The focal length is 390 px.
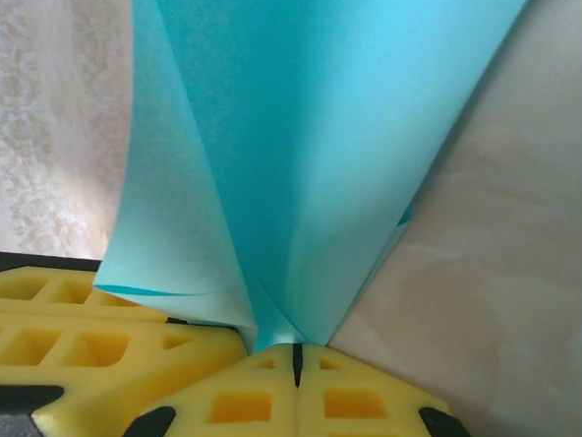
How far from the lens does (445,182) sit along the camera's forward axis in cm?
6.0

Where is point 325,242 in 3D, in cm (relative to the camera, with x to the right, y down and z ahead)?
(0.7, 0.5, 7.7)

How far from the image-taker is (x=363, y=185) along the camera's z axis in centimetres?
6.8

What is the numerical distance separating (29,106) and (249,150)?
22.2cm

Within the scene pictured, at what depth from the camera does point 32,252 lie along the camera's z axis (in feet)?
1.106

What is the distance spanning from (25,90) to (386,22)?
0.842 ft

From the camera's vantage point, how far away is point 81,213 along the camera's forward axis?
20.5cm

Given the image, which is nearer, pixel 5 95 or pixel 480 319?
pixel 480 319

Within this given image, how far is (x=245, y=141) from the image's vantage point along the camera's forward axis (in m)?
0.080

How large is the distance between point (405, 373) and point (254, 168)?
0.167 feet

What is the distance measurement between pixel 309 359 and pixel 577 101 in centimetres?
6.4

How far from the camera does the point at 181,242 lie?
8.0cm

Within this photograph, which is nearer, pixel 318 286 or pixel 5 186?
pixel 318 286

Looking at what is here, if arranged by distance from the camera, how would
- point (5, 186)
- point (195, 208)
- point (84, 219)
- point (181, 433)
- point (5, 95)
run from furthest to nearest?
point (5, 186) → point (5, 95) → point (84, 219) → point (195, 208) → point (181, 433)

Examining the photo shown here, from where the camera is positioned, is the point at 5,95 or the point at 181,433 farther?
the point at 5,95

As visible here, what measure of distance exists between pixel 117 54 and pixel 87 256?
12.4 centimetres

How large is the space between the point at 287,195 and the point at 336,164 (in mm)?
14

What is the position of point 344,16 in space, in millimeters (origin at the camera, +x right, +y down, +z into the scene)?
(9, -32, 61)

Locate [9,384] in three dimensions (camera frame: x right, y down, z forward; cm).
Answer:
(-4.5, 2.7, 6.2)

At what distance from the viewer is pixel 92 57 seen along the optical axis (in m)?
0.150

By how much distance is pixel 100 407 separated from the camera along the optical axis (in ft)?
0.204

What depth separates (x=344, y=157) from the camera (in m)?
0.069

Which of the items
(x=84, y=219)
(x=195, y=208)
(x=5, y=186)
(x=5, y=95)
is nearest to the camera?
(x=195, y=208)
